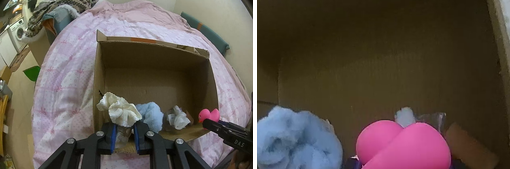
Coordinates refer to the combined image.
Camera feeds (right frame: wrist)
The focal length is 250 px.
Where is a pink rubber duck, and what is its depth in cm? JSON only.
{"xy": [402, 163], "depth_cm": 9.9}
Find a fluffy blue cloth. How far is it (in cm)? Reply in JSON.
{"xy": [296, 146], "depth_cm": 20.7}
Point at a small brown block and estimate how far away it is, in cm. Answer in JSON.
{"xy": [470, 150], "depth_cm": 19.8}
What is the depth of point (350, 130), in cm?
25.1
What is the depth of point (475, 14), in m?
0.217
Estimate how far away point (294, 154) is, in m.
0.204
